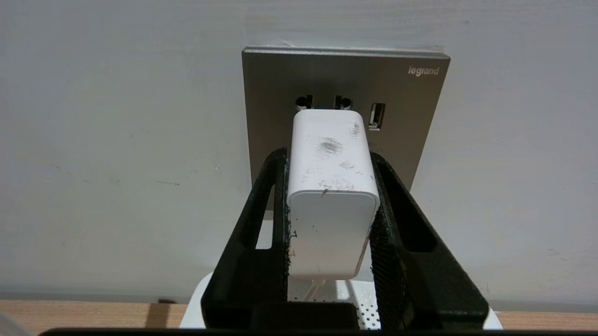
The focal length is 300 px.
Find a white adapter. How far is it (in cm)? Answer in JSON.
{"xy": [331, 200], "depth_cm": 9.5}
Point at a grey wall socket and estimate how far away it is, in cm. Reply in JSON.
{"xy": [421, 121], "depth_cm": 13.6}
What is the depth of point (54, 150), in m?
0.159
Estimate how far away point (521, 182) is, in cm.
16.0
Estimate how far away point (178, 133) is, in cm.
15.1
